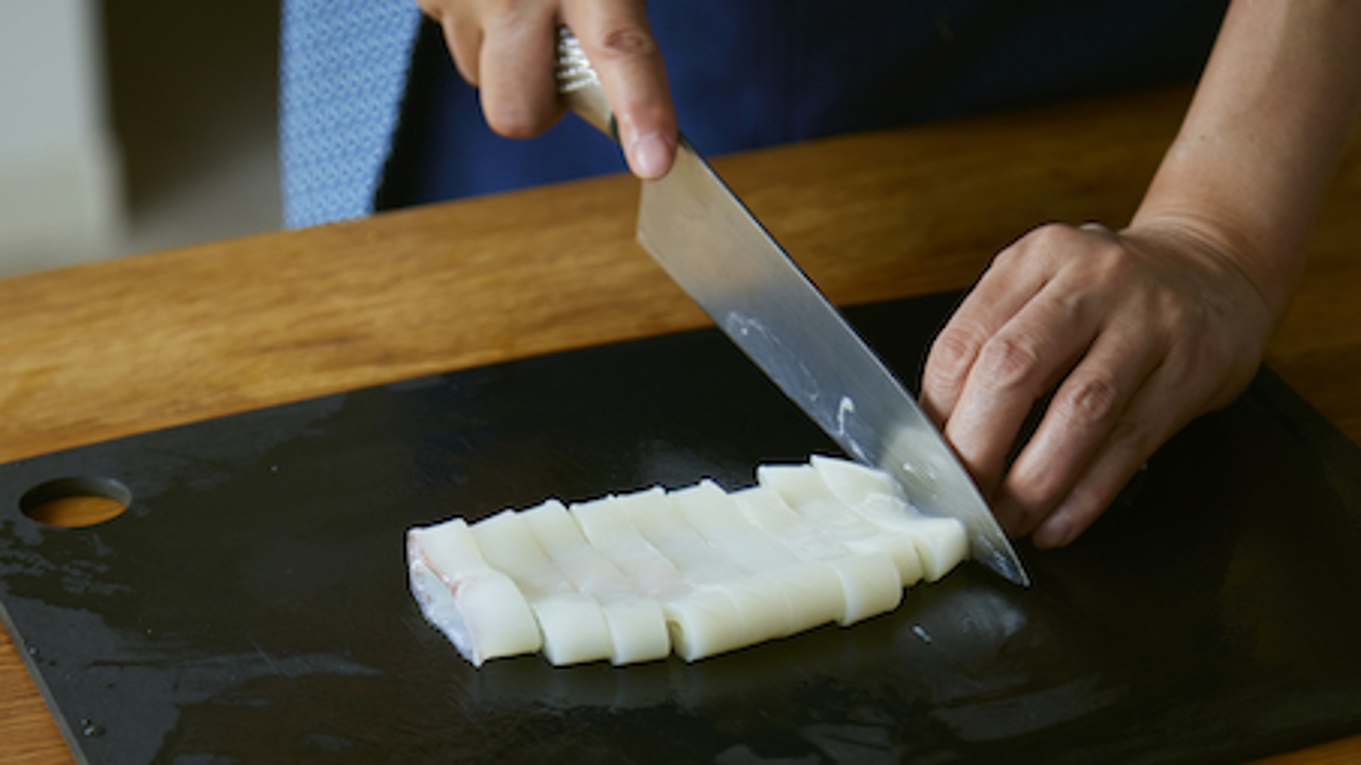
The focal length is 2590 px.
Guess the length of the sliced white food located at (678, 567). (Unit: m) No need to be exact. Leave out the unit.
0.14
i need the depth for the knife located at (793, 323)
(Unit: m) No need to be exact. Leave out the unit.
0.71
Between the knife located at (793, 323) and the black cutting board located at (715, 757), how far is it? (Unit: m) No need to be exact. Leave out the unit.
0.15
